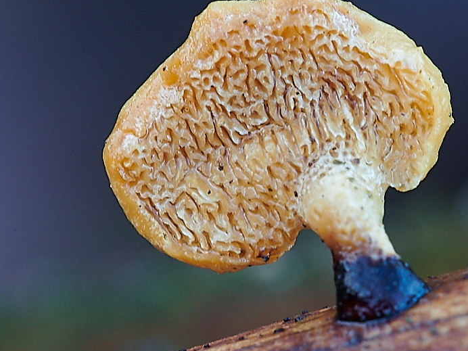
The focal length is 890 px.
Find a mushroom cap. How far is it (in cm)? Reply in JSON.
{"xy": [270, 124], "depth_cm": 5.6}
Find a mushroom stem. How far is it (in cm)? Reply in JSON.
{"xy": [358, 239], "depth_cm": 5.3}
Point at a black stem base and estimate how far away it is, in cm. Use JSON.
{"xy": [375, 287], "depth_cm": 5.0}
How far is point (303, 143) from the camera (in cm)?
5.6
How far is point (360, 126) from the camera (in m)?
0.056
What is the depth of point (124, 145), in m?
0.054
